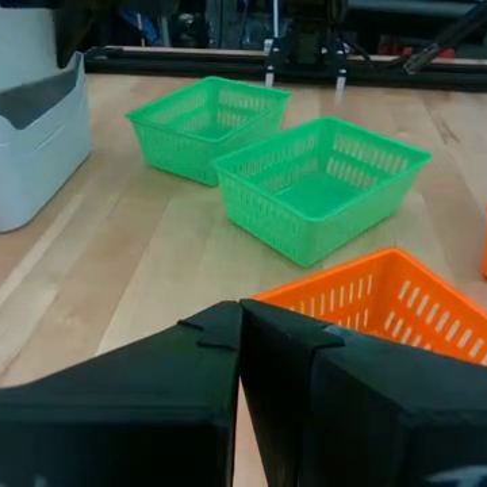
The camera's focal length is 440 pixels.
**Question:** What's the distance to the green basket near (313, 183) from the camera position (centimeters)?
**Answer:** Roughly 45.8 cm from the viewpoint.

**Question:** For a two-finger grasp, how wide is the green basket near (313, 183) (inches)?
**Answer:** Looks like 6.9 in.

